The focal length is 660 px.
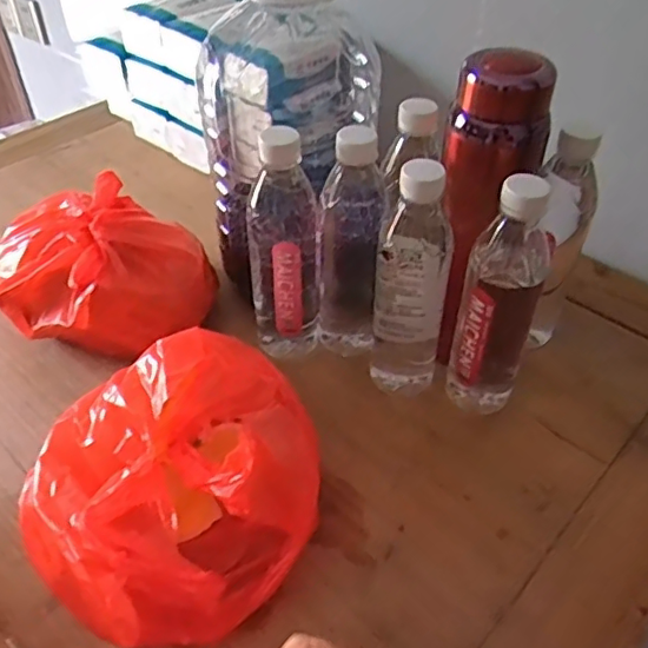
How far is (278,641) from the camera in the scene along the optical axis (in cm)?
47.0

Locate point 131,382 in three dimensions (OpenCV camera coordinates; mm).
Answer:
(-146, 44, 504)

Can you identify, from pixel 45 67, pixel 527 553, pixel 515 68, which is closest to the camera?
pixel 515 68

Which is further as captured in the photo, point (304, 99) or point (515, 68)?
point (304, 99)

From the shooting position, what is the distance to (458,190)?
52.0cm

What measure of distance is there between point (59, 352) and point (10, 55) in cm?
113.7

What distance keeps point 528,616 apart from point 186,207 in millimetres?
585

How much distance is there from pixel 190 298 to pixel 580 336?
391 millimetres

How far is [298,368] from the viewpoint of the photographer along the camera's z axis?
633 mm

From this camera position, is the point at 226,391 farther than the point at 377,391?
No

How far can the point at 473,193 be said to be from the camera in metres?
0.518

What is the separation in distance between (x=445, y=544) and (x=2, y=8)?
1423 millimetres

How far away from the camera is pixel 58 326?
60.8cm

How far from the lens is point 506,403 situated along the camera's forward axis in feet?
1.965

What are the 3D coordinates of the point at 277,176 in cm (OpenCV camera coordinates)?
(-3.6, -11.6, 52.0)

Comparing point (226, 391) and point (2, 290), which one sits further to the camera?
point (2, 290)

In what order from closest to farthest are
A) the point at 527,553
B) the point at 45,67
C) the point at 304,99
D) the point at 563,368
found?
the point at 527,553 < the point at 563,368 < the point at 304,99 < the point at 45,67

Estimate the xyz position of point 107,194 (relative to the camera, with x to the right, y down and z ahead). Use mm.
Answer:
(-214, -128, 657)

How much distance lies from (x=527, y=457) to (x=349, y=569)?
0.186 metres

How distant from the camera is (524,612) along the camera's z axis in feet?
1.587

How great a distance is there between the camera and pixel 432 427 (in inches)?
23.17

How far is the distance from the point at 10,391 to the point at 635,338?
611 mm

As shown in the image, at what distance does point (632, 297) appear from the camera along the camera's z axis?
0.730 m
